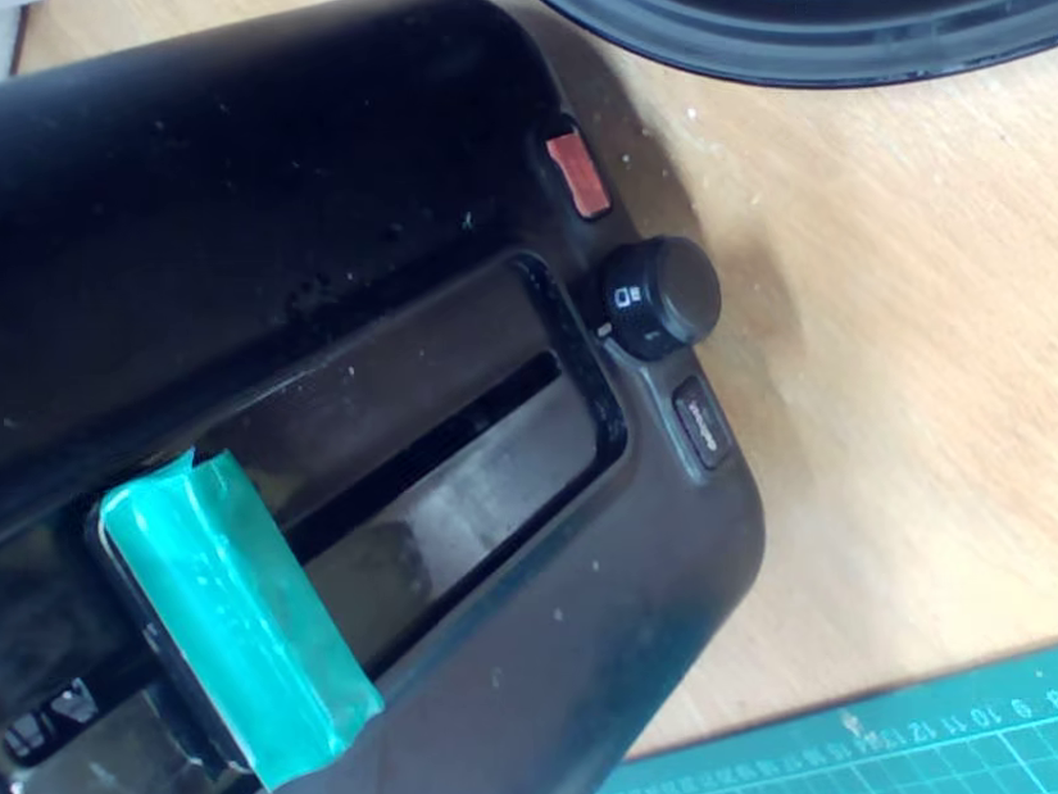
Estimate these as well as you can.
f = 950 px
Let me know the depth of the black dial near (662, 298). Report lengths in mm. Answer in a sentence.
The black dial near (662, 298) appears at a camera distance of 291 millimetres.
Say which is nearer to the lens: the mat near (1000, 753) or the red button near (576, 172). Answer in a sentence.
For the mat near (1000, 753) versus the red button near (576, 172), closer to the camera is the red button.
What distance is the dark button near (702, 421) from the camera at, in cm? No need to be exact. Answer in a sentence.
The dark button near (702, 421) has a depth from the camera of 32 centimetres.
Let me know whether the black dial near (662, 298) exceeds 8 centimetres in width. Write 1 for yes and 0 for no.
0
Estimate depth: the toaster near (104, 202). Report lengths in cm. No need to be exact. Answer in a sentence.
The distance from the camera to the toaster near (104, 202) is 20 centimetres.
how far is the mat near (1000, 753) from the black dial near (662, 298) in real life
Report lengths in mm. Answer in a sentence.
As the crow flies, the black dial near (662, 298) to the mat near (1000, 753) is 238 millimetres.
